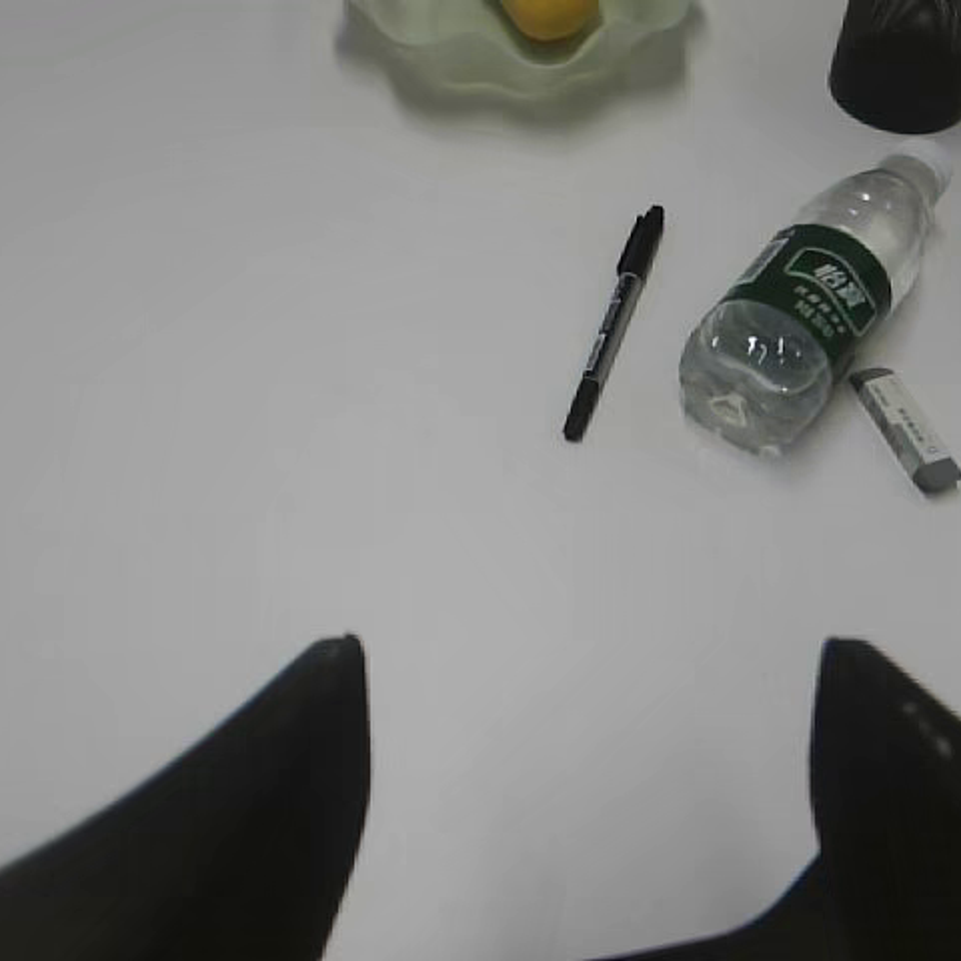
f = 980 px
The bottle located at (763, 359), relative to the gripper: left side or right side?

Right.

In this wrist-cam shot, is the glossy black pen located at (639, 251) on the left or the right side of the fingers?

Right.

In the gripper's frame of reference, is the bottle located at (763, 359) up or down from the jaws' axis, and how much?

Down by 31 mm.

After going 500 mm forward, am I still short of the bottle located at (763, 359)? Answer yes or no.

No.

